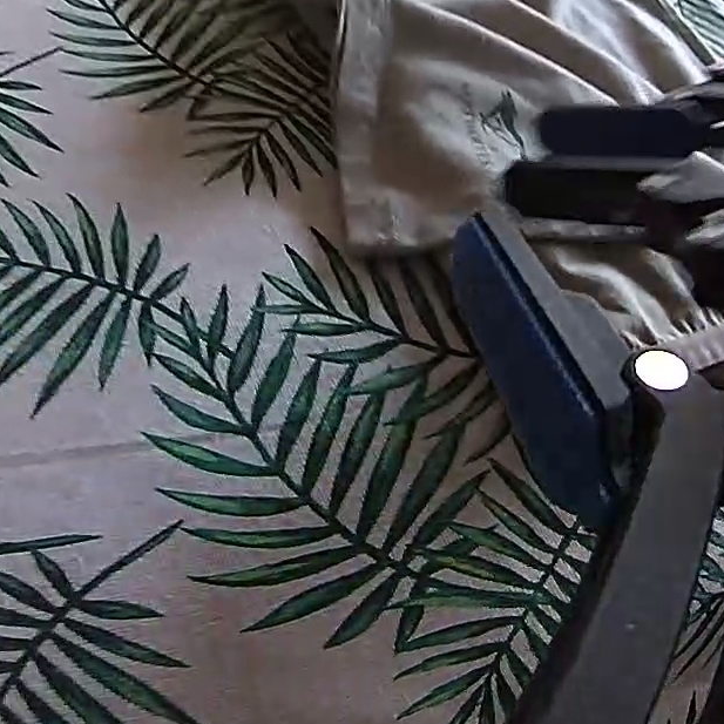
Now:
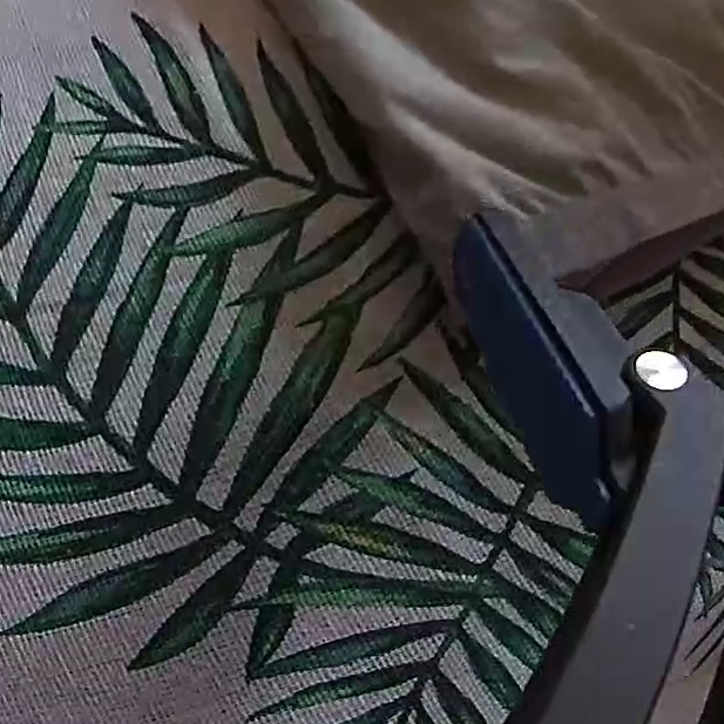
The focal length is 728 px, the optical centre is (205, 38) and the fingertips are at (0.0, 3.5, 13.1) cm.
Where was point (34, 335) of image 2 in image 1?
[263, 445]
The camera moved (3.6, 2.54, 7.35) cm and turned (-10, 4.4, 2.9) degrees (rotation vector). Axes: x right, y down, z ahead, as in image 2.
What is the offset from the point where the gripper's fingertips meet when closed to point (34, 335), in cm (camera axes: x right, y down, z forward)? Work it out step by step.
Match in image 1: (263, 445)
Lens distortion: too large to triangulate
Depth ≈ 11.6 cm
Right of the camera ≈ -3.0 cm
Down from the camera ≈ 5.1 cm
Offset = (right, down, depth) - fingertips = (-3.0, 5.1, 11.6) - (0.0, 3.5, 13.1) = (-3.0, 1.6, -1.5) cm
If I closed now, would that point be between the fingertips? maybe
